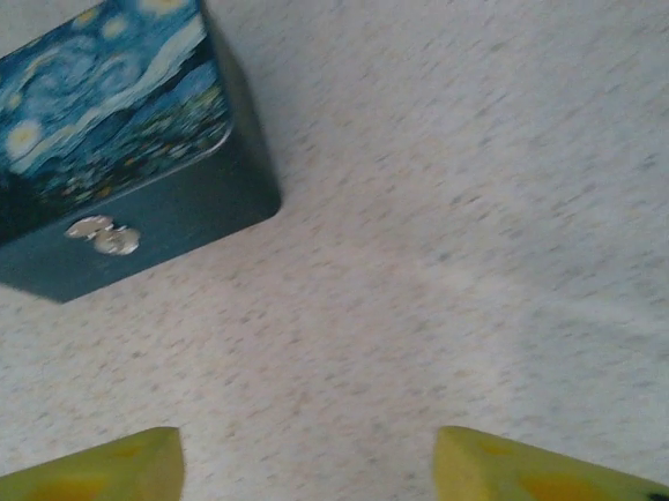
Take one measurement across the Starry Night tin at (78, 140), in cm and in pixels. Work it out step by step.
Real size ≈ 14.3 cm
Edge pixels: (37, 39), (133, 273)
Size in the image = √((133 - 37)² + (273 - 39)²) = 253 px
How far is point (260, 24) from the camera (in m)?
0.313
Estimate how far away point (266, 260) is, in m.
0.258
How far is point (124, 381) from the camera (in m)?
0.262
